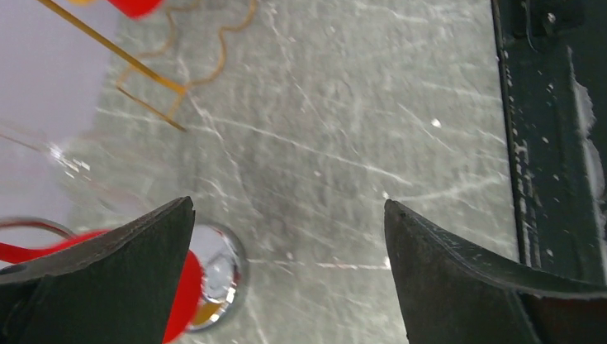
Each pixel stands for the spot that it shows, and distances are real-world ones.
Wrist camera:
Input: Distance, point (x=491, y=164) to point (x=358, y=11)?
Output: approximately 293 millimeters
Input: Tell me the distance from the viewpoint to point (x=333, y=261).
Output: approximately 433 millimeters
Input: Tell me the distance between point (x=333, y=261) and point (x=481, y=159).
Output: approximately 208 millimeters
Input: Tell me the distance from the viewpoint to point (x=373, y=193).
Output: approximately 437 millimeters
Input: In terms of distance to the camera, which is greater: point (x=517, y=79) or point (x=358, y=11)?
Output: point (x=358, y=11)
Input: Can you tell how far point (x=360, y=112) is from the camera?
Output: approximately 475 millimeters
